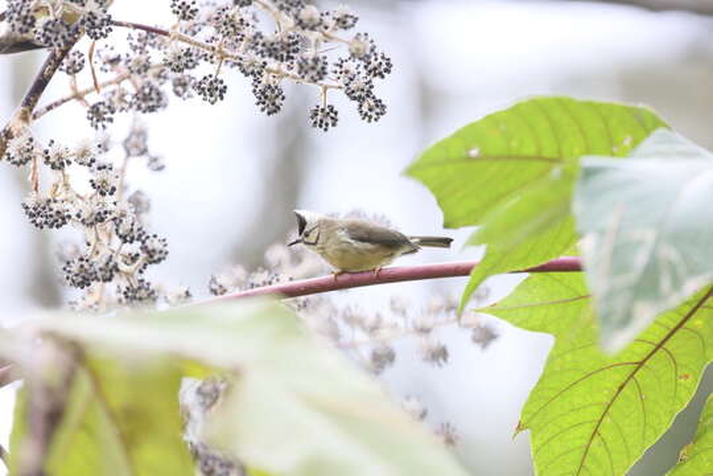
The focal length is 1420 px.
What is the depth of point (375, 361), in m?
1.441
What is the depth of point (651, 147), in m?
0.798
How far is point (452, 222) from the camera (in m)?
0.906
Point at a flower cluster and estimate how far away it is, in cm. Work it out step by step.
Pixel: (94, 216)
Endpoints: (28, 130), (140, 303)
Apparent size = sqrt((140 - 28)^2 + (303 - 130)^2) = 206 px
Physical size: about 16.4 cm
Depth = focal length * physical size / apparent size = 1420 * 16.4 / 206 = 113.0 cm
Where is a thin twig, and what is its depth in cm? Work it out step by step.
Pixel: (388, 278)
Endpoints: (211, 299), (578, 259)
Apparent size = sqrt((578 - 211)^2 + (299 - 259)^2) = 369 px
Physical size: about 24.6 cm
Depth = focal length * physical size / apparent size = 1420 * 24.6 / 369 = 94.7 cm
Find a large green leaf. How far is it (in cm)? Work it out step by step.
Pixel: (523, 173)
Endpoints: (449, 226), (642, 107)
Apparent size = sqrt((642 - 449)^2 + (226 - 107)^2) = 227 px
Physical size: about 14.0 cm
Depth = focal length * physical size / apparent size = 1420 * 14.0 / 227 = 87.6 cm
